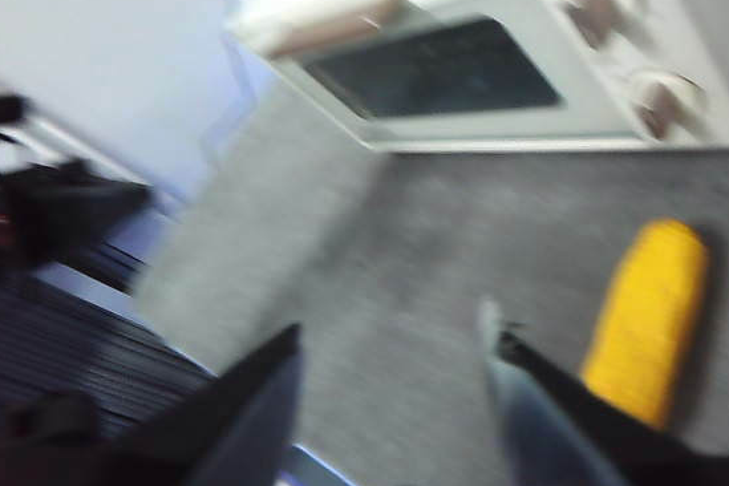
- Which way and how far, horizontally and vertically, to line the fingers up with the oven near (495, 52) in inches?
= right by 2 / up by 2
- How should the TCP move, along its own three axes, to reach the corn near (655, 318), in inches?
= right by 5 / down by 3 / forward by 6
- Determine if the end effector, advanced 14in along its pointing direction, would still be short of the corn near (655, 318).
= nope
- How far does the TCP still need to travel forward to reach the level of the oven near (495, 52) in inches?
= 10
